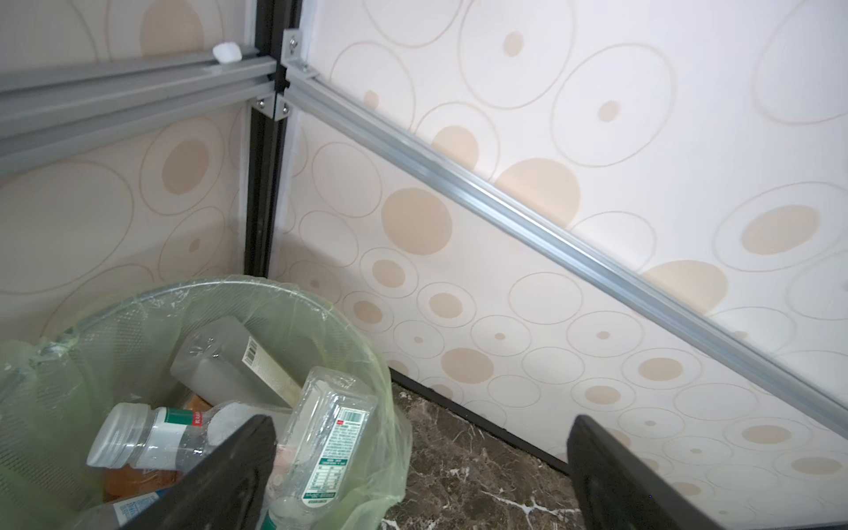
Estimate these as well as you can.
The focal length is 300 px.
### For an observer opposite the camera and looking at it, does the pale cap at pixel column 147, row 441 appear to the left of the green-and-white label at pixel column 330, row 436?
No

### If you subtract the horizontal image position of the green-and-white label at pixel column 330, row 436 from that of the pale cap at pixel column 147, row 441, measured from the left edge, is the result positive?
No

